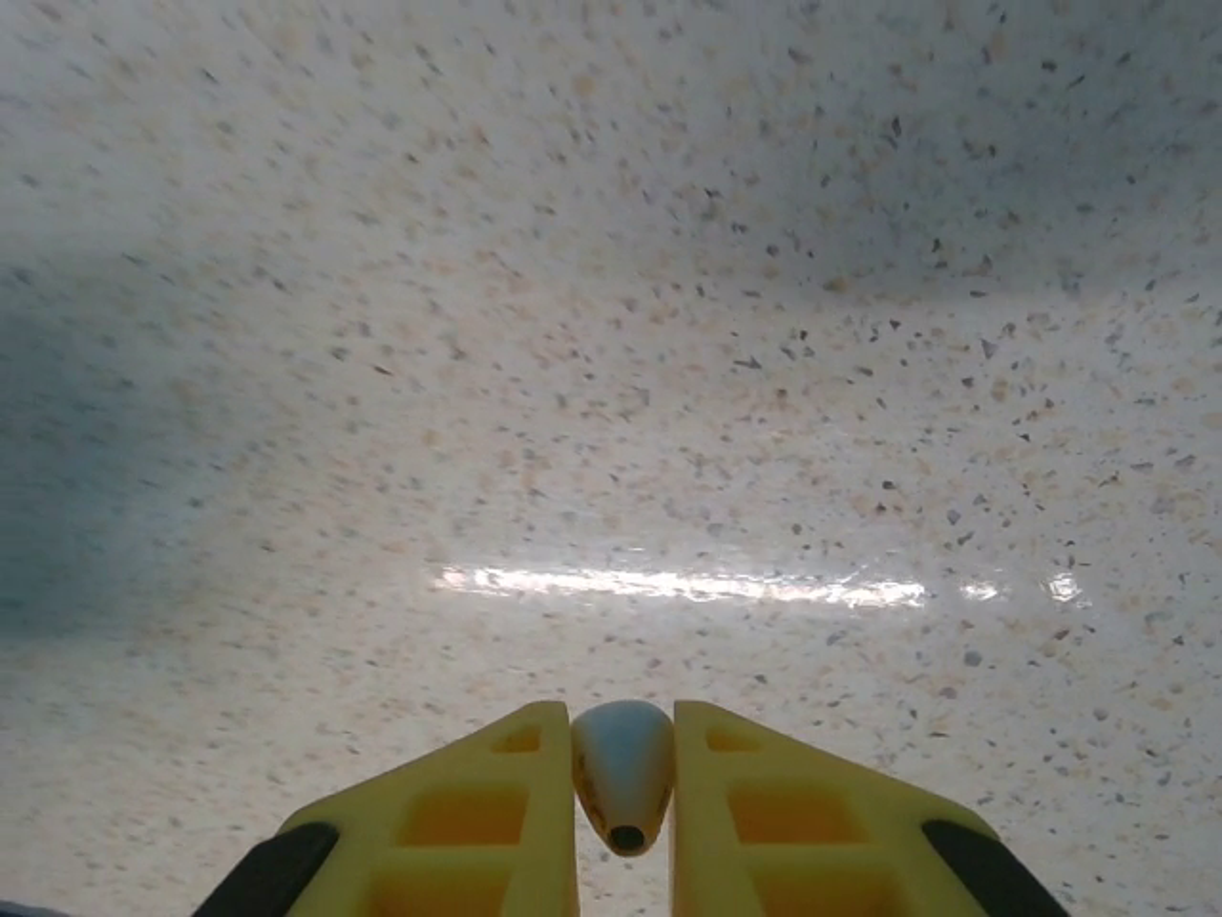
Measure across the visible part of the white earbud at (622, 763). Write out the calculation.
True size ~ 1.7 cm
Edge pixels: (622, 702), (622, 854)
Apparent size = 854 - 702 = 152 px
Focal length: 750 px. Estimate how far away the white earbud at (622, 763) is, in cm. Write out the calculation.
Distance = focal length * true size / apparent size = 750 * 1.7 / 152 = 8.4 cm
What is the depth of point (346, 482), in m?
0.192
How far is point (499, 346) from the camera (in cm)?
16.7
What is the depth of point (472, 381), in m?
0.172
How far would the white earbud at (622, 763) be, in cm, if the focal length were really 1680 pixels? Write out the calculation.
Distance = focal length * true size / apparent size = 1680 * 1.7 / 152 = 18.8 cm
